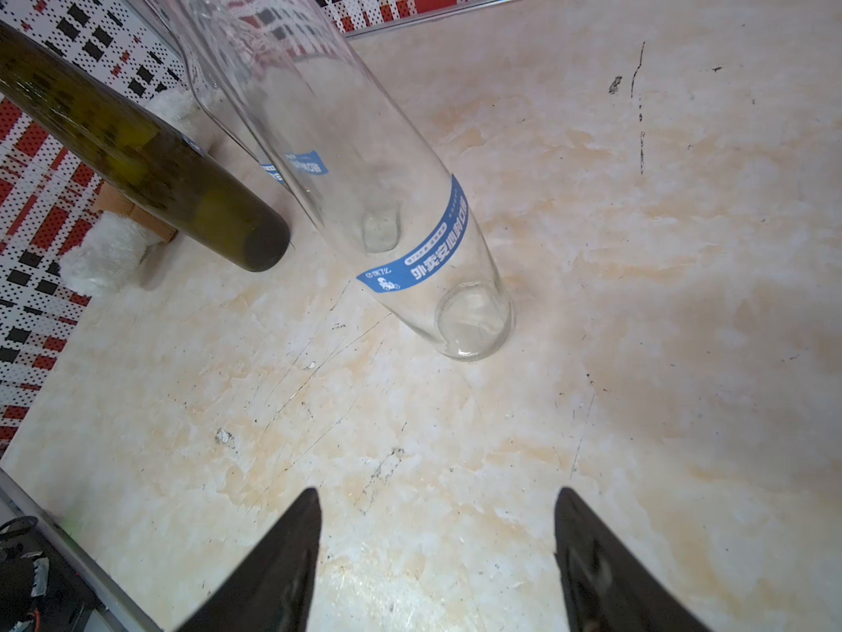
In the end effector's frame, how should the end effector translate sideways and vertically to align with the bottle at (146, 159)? It's 24.9 centimeters left and 6.1 centimeters up in the gripper's frame.
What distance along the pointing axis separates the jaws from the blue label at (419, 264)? That'd be 10.7 centimeters.
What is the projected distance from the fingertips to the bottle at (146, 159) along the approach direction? 26.1 centimeters or so.
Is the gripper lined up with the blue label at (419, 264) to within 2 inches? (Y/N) Y
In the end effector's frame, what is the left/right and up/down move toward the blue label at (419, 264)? Move 0.8 centimeters left and 2.8 centimeters up.
